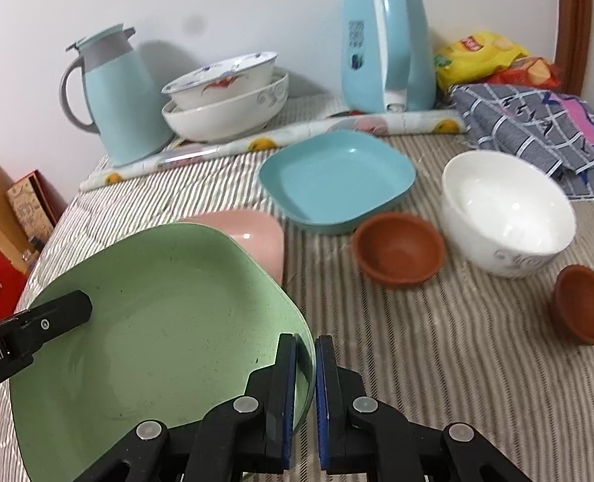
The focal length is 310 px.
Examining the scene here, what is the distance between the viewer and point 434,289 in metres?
0.227

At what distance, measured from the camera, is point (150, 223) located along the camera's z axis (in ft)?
1.140

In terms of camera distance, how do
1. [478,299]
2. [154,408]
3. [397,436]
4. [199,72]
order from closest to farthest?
[397,436] < [154,408] < [478,299] < [199,72]

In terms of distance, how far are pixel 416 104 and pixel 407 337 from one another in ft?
1.083

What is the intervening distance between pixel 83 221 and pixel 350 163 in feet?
1.287

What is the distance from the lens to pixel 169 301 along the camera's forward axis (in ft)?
0.530

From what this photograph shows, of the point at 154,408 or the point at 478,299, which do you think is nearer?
the point at 154,408

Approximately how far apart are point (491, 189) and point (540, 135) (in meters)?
0.163

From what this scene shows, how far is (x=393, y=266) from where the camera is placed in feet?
0.797

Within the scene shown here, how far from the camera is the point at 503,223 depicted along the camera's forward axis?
0.237 m

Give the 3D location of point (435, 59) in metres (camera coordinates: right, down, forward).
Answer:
(0.220, -0.300, 0.406)

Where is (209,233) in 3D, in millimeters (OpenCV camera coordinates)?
(-46, -4, 158)

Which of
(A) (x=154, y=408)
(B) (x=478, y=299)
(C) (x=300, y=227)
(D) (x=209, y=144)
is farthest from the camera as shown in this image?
(D) (x=209, y=144)

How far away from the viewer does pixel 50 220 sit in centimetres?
65.5

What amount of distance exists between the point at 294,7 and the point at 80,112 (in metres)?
0.488

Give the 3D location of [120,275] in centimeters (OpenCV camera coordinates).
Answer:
(-10.2, 1.8, 15.8)

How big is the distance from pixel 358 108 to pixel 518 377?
40.1 cm

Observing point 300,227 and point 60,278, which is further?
point 300,227

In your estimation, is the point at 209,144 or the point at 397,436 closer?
the point at 397,436

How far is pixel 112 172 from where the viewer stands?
0.427 m

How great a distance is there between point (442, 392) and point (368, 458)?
0.146 metres

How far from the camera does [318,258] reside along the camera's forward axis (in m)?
0.267

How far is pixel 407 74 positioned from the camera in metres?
0.323
